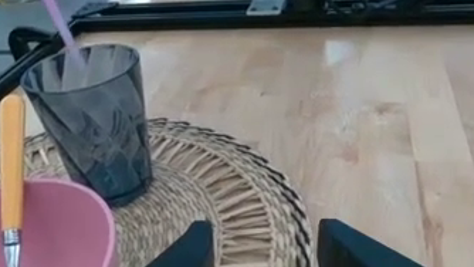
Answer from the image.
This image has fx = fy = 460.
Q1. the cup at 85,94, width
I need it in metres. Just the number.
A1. 0.07

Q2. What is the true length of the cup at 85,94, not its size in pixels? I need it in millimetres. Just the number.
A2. 130

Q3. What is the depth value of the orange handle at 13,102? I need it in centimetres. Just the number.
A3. 32

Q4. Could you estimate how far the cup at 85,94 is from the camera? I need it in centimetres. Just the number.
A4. 32

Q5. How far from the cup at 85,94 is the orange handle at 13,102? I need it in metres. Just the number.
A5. 0.05

